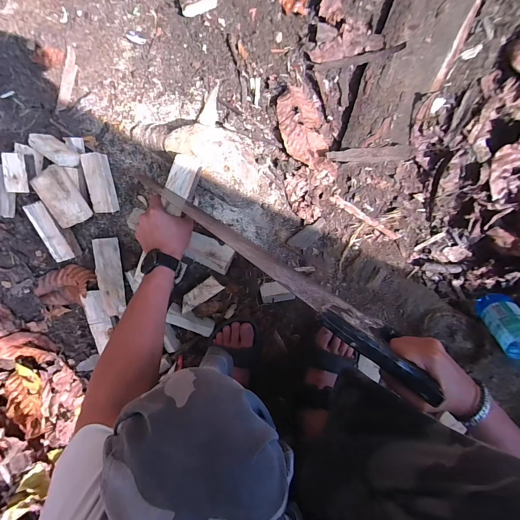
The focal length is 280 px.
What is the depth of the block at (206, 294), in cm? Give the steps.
Opposite edges: (182, 313), (221, 284)
Physical size ≈ 9.8 cm
Apparent size = sqrt((221 - 182)^2 + (313 - 284)^2) = 49 px
Distance from the camera = focal length * physical size / apparent size = 280 * 9.8 / 49 = 56.0 cm
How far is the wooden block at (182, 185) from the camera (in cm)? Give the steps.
Opposite edges: (191, 156), (171, 214)
Physical size ≈ 10.4 cm
Apparent size = sqrt((191 - 171)^2 + (214 - 156)^2) = 61 px
Distance from the camera = focal length * physical size / apparent size = 280 * 10.4 / 61 = 47.7 cm
